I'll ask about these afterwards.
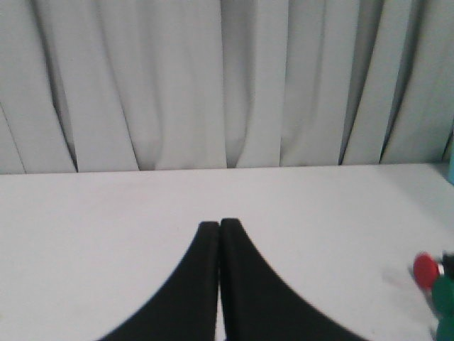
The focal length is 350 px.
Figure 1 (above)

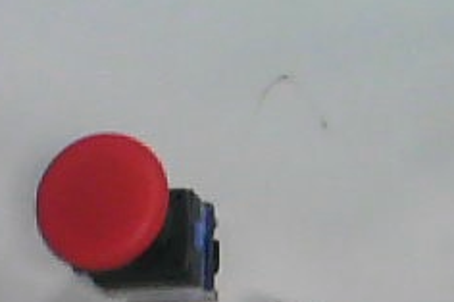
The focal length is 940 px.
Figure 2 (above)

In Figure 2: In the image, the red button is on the left.
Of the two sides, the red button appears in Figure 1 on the right.
